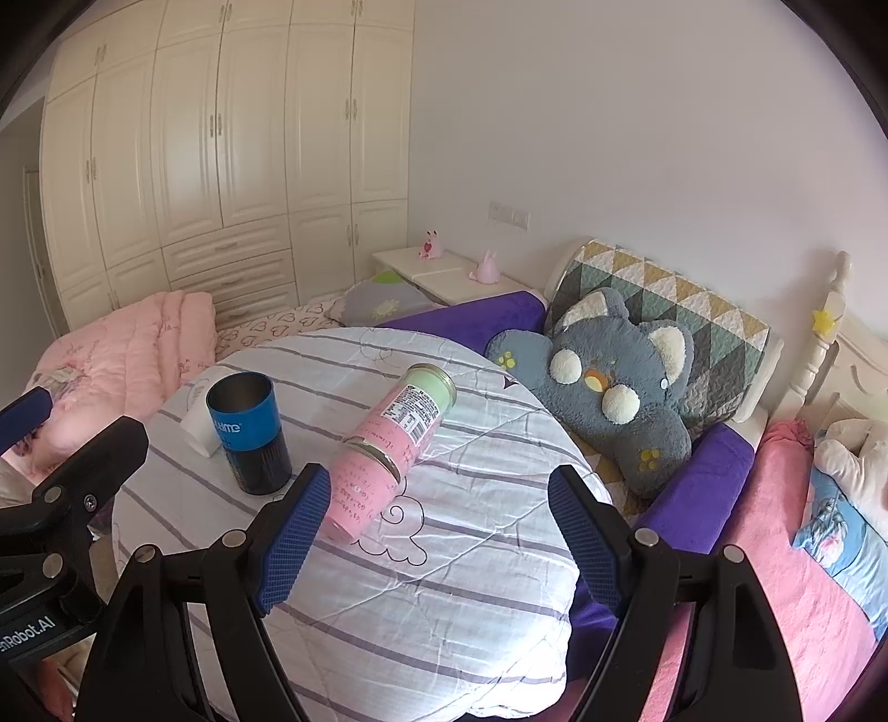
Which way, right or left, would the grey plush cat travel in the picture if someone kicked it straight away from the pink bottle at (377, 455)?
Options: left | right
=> right
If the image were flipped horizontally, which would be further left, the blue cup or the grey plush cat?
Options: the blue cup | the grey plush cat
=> the grey plush cat
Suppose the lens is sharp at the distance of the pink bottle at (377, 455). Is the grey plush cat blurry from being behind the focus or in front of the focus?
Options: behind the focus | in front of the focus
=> behind the focus
